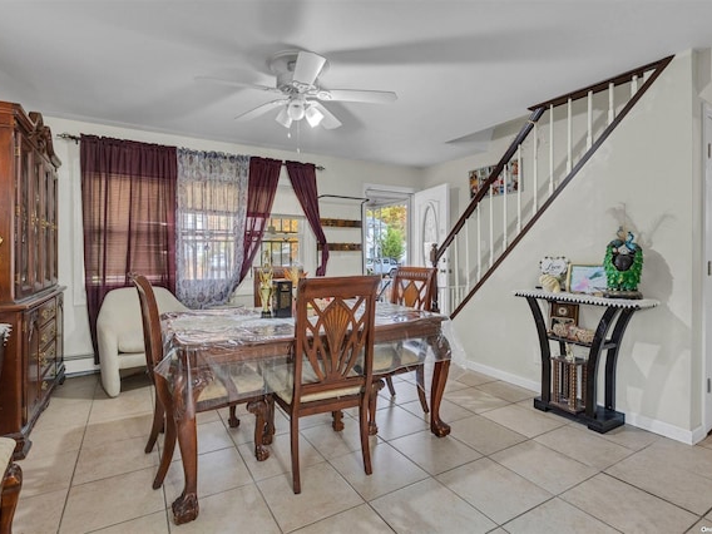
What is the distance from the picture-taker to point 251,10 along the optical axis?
2.00 metres

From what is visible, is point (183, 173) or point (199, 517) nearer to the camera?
point (199, 517)

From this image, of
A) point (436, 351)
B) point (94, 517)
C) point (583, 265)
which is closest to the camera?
point (94, 517)

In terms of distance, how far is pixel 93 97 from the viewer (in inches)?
121

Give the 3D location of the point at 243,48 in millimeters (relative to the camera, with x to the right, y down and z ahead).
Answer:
(-706, -1372, 2360)

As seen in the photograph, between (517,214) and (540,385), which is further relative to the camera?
(517,214)

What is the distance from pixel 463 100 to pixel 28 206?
135 inches

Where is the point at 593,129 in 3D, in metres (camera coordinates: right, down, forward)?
(2.13, -1.24, 3.48)

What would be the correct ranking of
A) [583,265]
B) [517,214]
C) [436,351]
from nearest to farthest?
1. [436,351]
2. [583,265]
3. [517,214]

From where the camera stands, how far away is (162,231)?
3939mm

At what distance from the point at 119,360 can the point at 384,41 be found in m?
3.21

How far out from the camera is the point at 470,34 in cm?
229

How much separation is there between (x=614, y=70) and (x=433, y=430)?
2851 millimetres

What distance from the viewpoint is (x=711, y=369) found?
104 inches

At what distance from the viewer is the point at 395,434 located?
2531 mm

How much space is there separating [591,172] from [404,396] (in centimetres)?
230

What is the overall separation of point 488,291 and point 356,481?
2331 mm

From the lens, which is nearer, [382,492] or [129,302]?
[382,492]

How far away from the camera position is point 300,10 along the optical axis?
6.55ft

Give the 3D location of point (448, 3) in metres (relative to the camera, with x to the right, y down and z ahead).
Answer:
(0.47, -1.37, 1.98)

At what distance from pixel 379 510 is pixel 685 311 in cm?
227

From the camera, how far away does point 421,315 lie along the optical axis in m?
2.49

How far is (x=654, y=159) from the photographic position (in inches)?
102
